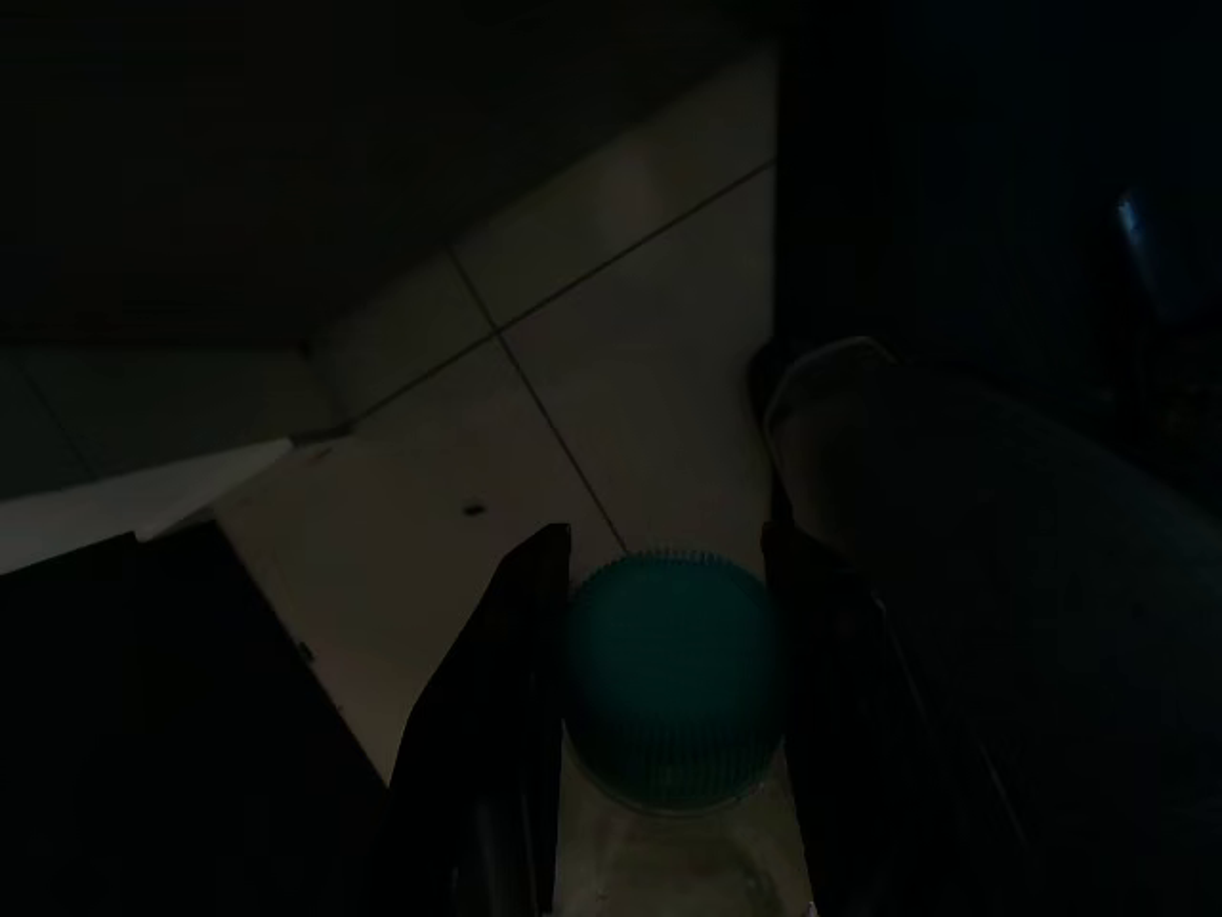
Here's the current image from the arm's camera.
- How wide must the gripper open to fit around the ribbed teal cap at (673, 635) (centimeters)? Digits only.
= 2.4
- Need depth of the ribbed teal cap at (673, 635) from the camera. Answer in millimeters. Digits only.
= 85
